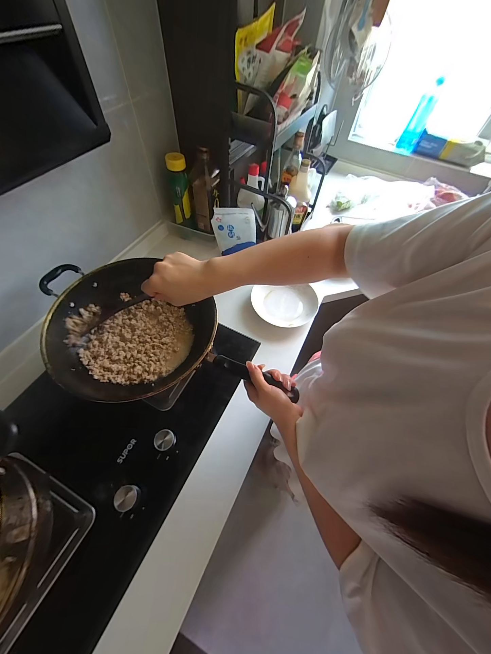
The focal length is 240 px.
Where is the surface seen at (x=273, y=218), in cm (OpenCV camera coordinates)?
(8.8, -34.4, 75.8)

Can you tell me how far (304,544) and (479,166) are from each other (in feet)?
6.00

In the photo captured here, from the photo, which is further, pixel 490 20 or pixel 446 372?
pixel 490 20

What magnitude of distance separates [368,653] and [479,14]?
1453mm

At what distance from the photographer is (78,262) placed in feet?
1.99

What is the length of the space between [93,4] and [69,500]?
0.87m

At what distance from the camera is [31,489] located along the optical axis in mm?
345

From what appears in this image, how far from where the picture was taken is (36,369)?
22.65 inches

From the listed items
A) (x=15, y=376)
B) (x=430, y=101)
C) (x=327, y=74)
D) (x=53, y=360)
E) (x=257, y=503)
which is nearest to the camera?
(x=53, y=360)

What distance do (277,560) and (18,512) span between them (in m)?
1.19

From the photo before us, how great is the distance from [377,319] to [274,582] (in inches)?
51.44

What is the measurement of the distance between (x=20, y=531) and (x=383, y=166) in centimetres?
153.8

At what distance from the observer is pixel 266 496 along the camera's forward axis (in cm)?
116.2

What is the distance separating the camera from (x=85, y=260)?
62.0 cm

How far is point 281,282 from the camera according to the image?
14.82 inches

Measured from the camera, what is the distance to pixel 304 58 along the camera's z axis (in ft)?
1.75

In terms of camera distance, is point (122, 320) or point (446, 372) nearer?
point (446, 372)

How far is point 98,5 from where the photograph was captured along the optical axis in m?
0.41

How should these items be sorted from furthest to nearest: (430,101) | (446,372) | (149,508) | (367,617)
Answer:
(430,101)
(149,508)
(367,617)
(446,372)

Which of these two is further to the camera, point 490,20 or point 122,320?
point 490,20

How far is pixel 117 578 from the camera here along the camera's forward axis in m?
0.56

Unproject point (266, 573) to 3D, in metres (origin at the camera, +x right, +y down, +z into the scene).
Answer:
(0.091, 1.060, 1.024)

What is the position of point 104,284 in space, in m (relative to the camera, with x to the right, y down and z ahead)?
(-0.324, -0.099, 0.549)
